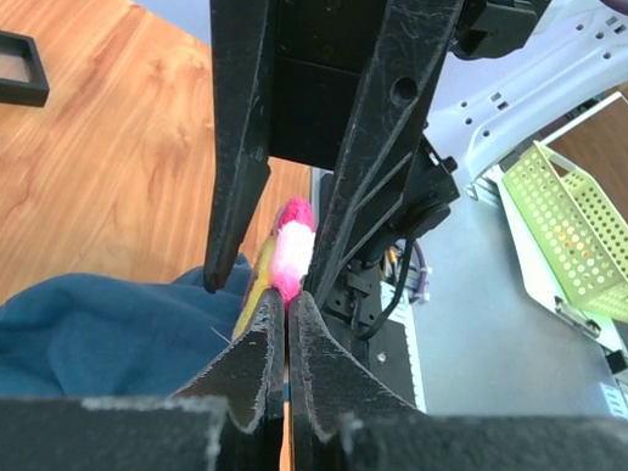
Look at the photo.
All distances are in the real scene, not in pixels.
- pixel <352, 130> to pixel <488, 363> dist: 0.498 metres
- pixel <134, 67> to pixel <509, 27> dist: 0.404 metres
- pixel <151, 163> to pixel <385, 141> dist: 0.355 metres
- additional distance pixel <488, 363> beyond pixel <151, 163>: 0.119 metres
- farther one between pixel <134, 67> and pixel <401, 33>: pixel <134, 67>
